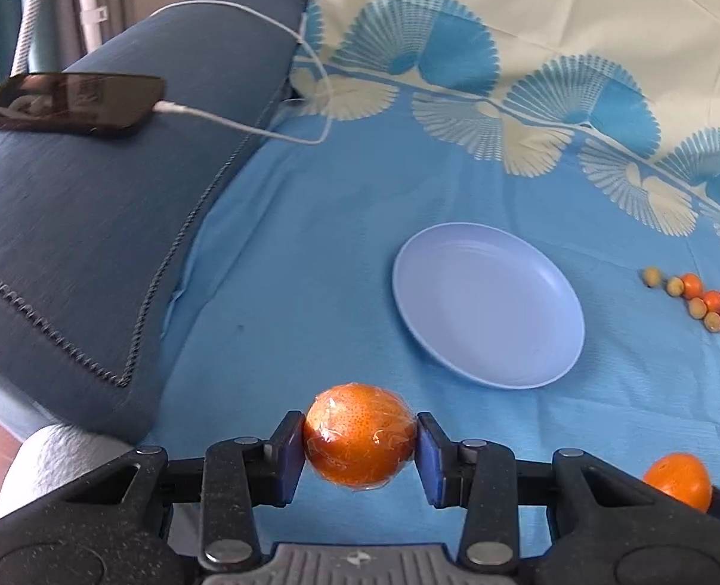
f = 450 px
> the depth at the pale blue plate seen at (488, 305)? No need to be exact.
Along the camera's viewing axis, the pale blue plate seen at (488, 305) is 0.41m out.
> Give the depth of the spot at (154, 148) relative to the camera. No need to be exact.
Relative to the camera, the spot at (154, 148) sits at a depth of 0.30m.
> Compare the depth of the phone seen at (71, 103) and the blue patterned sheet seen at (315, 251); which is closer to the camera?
Between the phone seen at (71, 103) and the blue patterned sheet seen at (315, 251), the one closer to the camera is the phone.
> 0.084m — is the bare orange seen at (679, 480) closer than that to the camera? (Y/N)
N
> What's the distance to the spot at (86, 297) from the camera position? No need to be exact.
From the viewpoint of this photo, the spot at (86, 297) is 0.23m away.
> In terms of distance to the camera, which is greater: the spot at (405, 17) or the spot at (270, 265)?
From the camera's viewpoint, the farther of the spot at (405, 17) and the spot at (270, 265) is the spot at (405, 17).
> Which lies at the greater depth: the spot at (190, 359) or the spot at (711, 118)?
Of the spot at (190, 359) and the spot at (711, 118), the more distant from the viewpoint is the spot at (711, 118).
